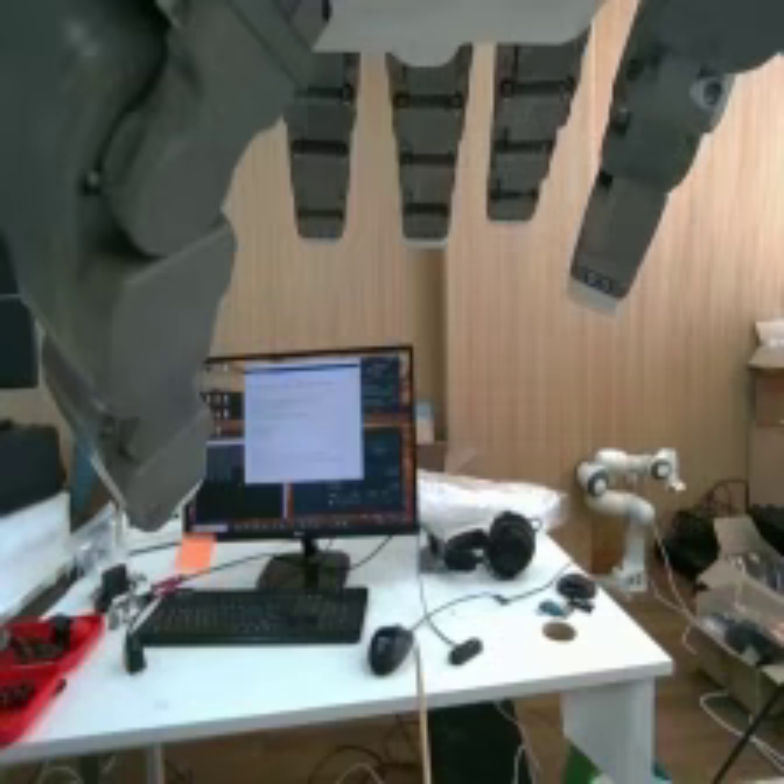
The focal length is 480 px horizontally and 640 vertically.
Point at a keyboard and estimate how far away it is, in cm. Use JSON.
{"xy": [253, 614], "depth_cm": 95.4}
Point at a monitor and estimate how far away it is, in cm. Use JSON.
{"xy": [302, 442], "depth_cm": 110.5}
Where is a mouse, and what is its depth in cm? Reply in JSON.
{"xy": [390, 649], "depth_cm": 80.5}
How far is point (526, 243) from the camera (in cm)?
270.8
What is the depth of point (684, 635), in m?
2.24
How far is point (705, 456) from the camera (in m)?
2.94
